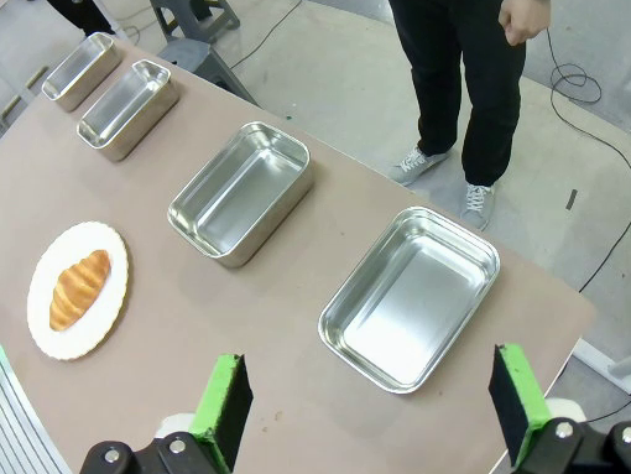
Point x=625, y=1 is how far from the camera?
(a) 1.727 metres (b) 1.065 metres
(a) 1.727 metres
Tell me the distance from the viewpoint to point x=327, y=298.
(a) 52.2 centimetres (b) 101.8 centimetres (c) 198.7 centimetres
(a) 52.2 centimetres
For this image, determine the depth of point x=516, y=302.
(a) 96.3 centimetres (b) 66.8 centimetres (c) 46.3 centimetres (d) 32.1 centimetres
(c) 46.3 centimetres
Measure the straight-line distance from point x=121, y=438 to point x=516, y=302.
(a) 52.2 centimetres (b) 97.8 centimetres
(a) 52.2 centimetres
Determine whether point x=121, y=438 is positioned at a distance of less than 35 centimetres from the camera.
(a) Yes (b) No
(b) No
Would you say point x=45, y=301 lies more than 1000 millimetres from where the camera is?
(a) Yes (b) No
(b) No
